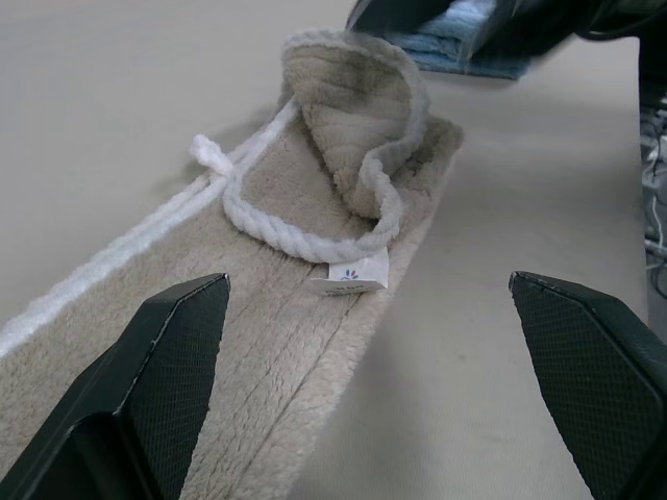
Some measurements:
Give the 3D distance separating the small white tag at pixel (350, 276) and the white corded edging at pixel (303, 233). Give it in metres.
0.028 metres
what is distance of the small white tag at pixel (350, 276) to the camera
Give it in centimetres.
15.6 centimetres
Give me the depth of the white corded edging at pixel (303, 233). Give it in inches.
6.7 inches
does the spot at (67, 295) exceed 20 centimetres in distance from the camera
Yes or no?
No
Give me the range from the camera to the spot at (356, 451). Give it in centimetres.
12.0 centimetres
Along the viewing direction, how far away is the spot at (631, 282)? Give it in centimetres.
17.9 centimetres
